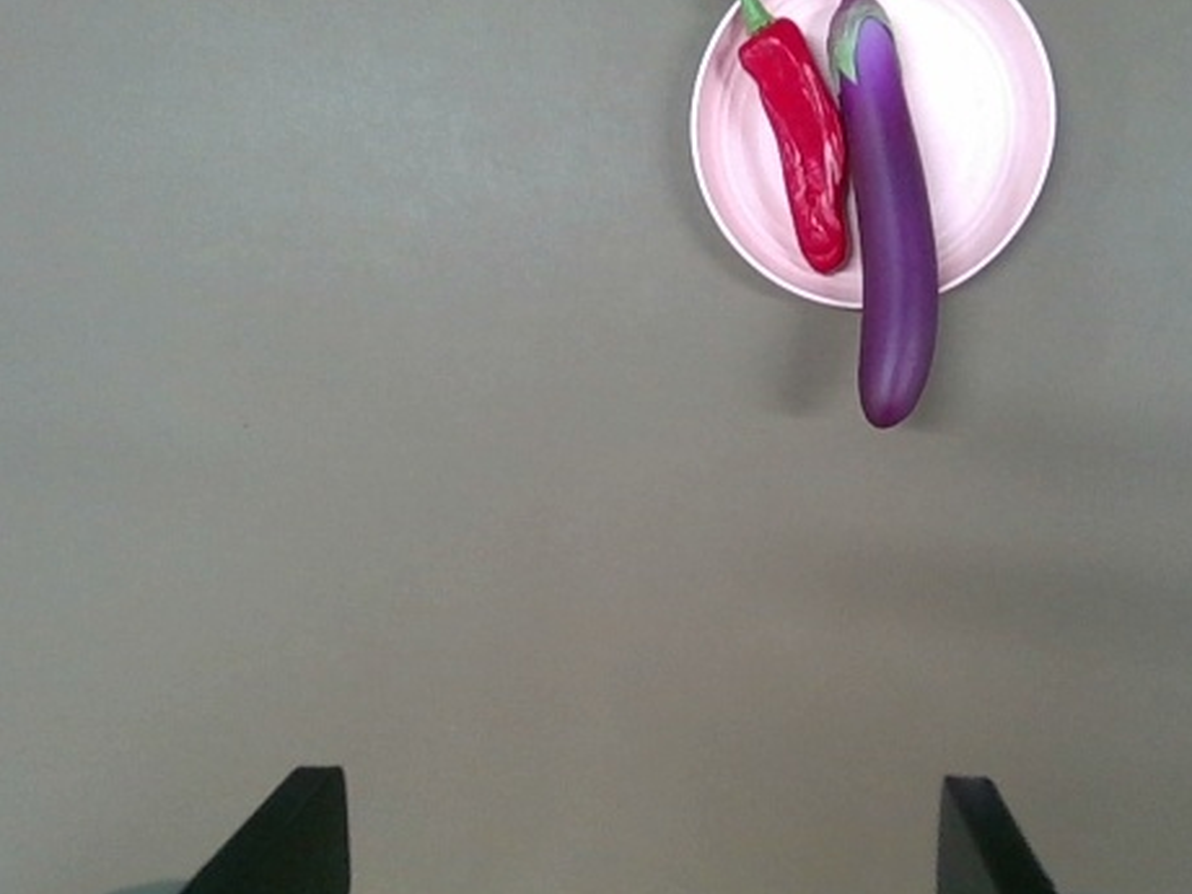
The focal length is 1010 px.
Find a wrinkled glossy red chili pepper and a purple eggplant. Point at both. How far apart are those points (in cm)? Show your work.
Wrinkled glossy red chili pepper: pixel (799, 107), depth ≈ 53.2 cm
Purple eggplant: pixel (887, 169), depth ≈ 52.3 cm
Offset across the image ≈ 5.8 cm
Depth offset = 53.2 − 52.3 = 0.9 cm
Total distance = √(offset across the image² + depth offset²) = √(5.8² + 0.9²) = 5.9 cm
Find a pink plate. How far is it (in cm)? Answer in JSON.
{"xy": [973, 53], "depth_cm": 55.2}
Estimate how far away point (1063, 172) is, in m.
0.571
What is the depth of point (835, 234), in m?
0.556
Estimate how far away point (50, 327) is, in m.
0.619
